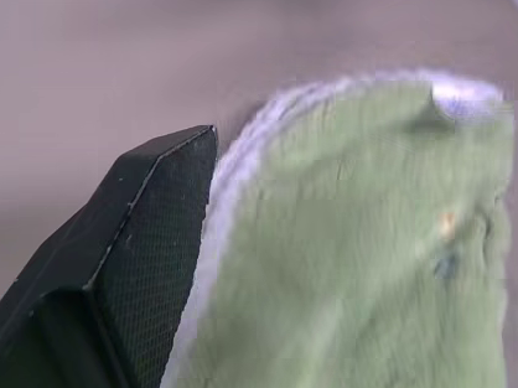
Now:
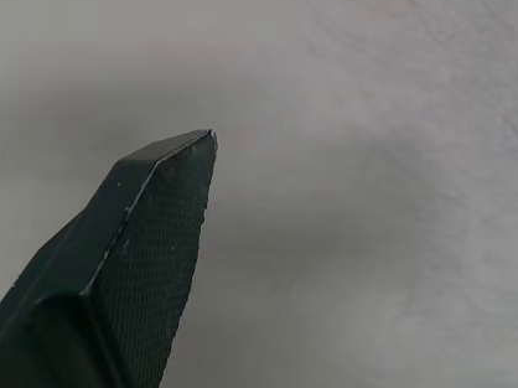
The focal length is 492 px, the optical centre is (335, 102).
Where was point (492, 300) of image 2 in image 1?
out of view
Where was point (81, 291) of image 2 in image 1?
on the gripper
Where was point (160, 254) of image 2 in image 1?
on the gripper
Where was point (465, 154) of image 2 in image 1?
out of view
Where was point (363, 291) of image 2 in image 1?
out of view
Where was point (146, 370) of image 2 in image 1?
on the gripper
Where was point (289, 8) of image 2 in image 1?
hidden
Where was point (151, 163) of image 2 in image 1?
on the gripper
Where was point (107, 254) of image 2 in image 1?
on the gripper
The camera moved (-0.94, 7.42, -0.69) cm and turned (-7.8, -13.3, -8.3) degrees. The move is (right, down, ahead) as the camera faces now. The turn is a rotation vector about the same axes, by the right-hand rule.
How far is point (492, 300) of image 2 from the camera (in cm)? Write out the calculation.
Match in image 1: out of view, so can't triangulate
Estimated depth ≈ 14.4 cm
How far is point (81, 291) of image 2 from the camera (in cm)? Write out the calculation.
Match in image 1: it moves with the camera, so can't triangulate
Estimated depth ≈ 5.5 cm
